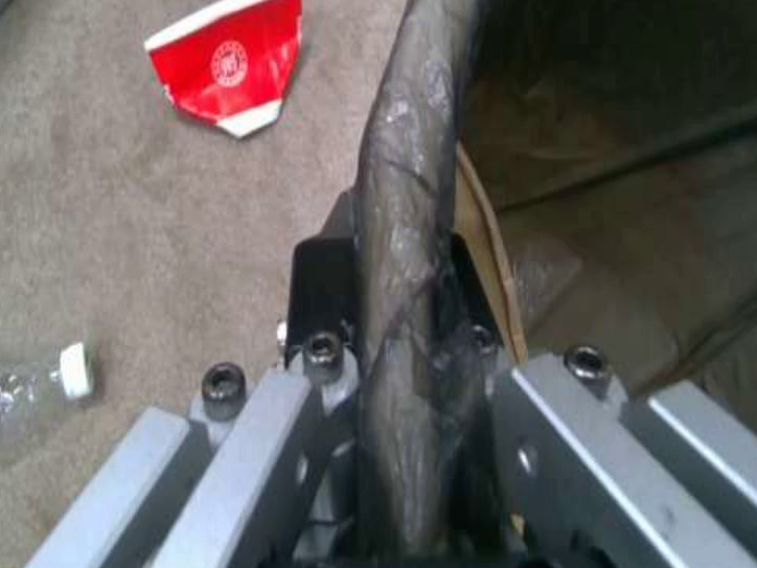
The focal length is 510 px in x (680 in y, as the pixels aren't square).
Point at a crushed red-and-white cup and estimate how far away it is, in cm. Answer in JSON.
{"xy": [224, 60], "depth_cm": 51.5}
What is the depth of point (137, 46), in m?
0.585
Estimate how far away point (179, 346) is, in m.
0.446
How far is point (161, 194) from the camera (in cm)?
50.5
